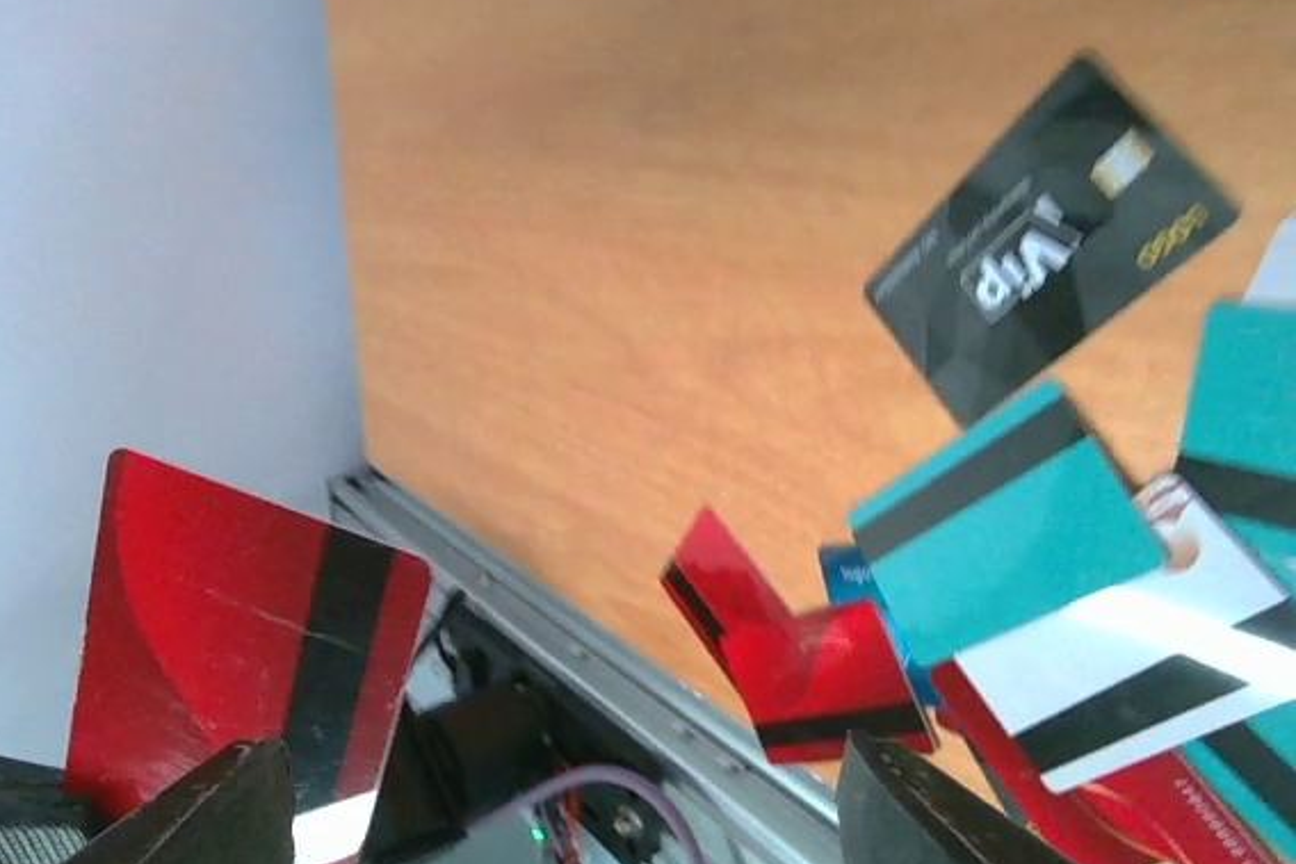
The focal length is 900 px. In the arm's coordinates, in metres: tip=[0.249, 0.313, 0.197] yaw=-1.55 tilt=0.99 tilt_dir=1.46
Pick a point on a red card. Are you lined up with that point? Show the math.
Red card: pixel (249, 621)
Where the gripper would land if lowered vertically: (1289, 464)
Gap right in the image ≈ -0.061 m
Gap up in the image ≈ -0.004 m
Image right, in the arm's axes = (cos(yaw), sin(yaw)) = (cos(-1.55), sin(-1.55)) = (0.021, -1.000)
Image up, in the arm's axes = (-sin(yaw), cos(yaw)) = (1.000, 0.021)
Move = gap right × image right + gap up × image up = -0.061 × (0.021, -1.000) + (-0.004) × (1.000, 0.021) = (-0.005, 0.061) m
Target = tip + move = (0.249, 0.313) + (-0.005, 0.061) = (0.244, 0.374) m
Length of the move = √((-0.005)² + 0.061²) = 0.061 m
Lined up (within 0.02 m)? 0.061 ≥ 0.02, so no
